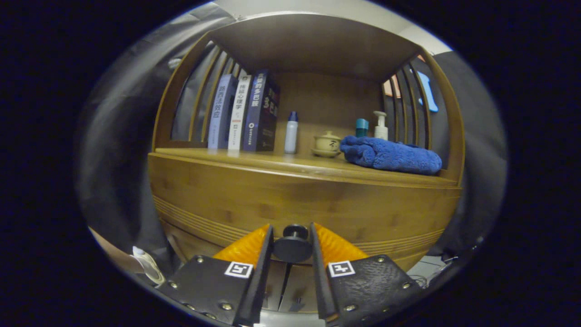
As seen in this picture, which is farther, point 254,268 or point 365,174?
point 365,174

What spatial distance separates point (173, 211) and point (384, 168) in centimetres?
34.4

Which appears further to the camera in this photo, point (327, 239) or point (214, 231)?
point (214, 231)

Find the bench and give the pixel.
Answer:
(272,160)

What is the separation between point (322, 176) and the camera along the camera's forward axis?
0.148 metres

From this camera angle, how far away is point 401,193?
0.138 metres

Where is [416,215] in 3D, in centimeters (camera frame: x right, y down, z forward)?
(16.4, 7.1, 14.0)

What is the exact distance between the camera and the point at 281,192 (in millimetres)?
152

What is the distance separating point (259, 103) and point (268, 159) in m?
0.246

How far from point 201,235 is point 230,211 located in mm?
80

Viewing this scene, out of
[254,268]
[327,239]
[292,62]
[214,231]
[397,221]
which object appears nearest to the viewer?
[254,268]

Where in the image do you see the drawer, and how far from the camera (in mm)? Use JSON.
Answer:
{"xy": [299, 204], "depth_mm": 152}

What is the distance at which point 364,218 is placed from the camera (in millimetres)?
147

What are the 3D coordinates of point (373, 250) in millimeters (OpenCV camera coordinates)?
(106, 125, 149)

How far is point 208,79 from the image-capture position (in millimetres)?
263

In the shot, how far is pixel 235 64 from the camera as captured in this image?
0.370 meters

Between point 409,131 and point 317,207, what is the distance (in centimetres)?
36.2

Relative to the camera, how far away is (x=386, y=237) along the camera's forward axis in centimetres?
14.7

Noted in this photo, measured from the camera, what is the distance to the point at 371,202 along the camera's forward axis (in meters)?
0.143
